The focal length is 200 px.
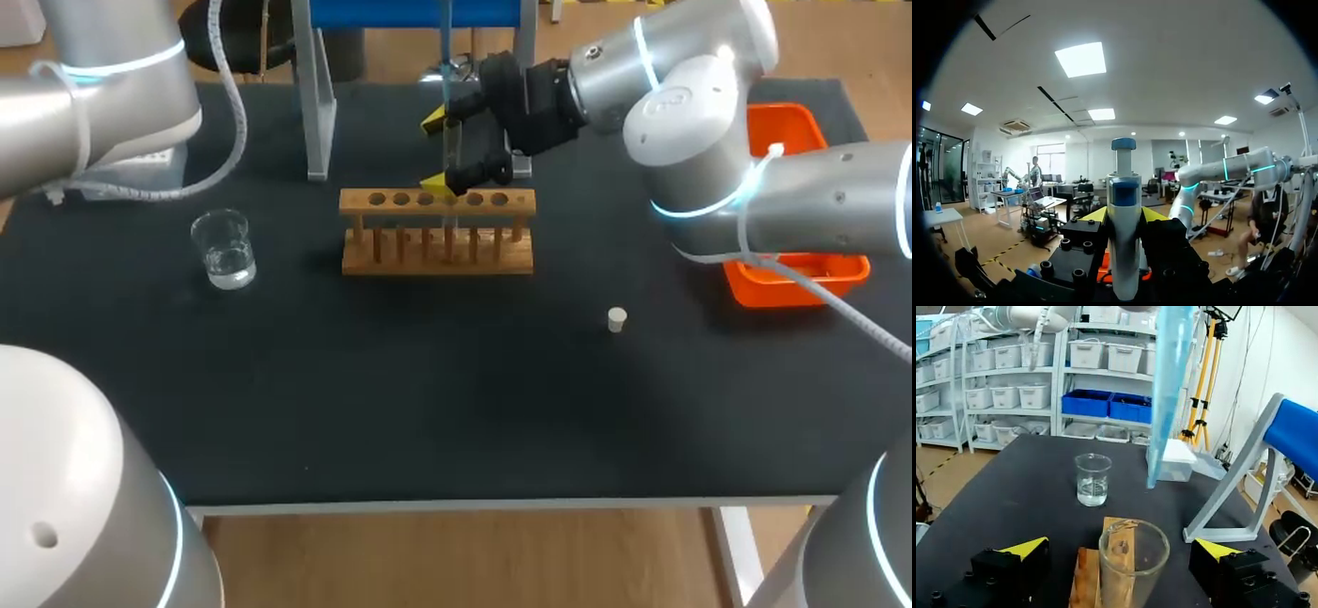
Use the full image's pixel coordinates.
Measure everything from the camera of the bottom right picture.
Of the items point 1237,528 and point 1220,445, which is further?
point 1220,445

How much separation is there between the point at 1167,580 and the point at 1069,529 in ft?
0.58

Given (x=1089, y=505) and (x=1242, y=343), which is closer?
(x=1089, y=505)

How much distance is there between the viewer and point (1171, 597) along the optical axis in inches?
8.27

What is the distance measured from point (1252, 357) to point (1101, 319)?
191.4 cm

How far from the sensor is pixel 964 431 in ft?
6.61

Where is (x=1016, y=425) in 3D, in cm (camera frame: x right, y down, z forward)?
(-108.2, -35.0, 194.3)

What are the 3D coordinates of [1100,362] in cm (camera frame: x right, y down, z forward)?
(-14.3, -81.5, 156.2)

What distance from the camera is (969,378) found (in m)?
1.84

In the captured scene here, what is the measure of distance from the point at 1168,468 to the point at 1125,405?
125.4 centimetres

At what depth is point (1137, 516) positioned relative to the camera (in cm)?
35.6

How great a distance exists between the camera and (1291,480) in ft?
7.20

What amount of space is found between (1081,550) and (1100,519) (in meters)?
0.10

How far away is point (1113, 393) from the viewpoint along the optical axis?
6.784 ft

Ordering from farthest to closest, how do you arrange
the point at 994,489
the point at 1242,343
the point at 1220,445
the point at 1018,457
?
1. the point at 1220,445
2. the point at 1242,343
3. the point at 1018,457
4. the point at 994,489

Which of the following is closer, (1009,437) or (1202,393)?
(1009,437)

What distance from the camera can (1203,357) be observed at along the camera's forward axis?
143.5 cm

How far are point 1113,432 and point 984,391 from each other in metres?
1.48

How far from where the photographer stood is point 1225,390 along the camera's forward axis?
6.860ft

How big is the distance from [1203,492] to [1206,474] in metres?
0.06

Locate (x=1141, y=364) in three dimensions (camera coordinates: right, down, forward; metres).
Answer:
(0.204, -0.813, 1.606)

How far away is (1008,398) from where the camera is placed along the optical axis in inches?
67.49

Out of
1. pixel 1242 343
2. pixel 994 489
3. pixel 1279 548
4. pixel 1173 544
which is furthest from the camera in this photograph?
pixel 1242 343
